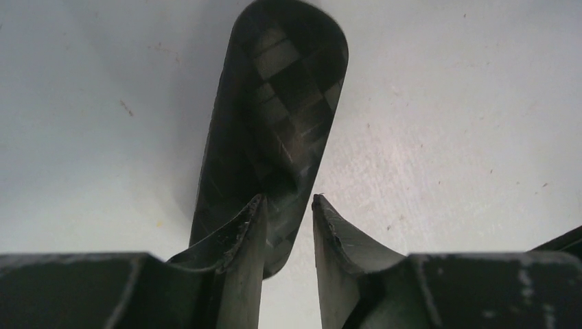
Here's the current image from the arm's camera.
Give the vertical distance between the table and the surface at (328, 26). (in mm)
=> Its height is 24 millimeters.
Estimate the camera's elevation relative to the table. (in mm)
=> It's 181 millimeters up.
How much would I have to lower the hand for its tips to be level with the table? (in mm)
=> The tips are 46 millimeters up.
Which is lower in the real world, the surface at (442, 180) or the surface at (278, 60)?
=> The surface at (442, 180) is lower.
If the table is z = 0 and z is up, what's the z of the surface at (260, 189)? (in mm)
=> It's 39 millimeters up.
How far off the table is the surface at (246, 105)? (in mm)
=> Its height is 35 millimeters.
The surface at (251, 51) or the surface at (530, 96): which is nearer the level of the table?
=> The surface at (530, 96) is lower.
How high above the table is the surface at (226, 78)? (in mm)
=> It's 28 millimeters up.
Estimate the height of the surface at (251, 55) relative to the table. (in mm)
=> It's 32 millimeters up.
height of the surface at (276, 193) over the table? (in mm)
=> It's 39 millimeters up.
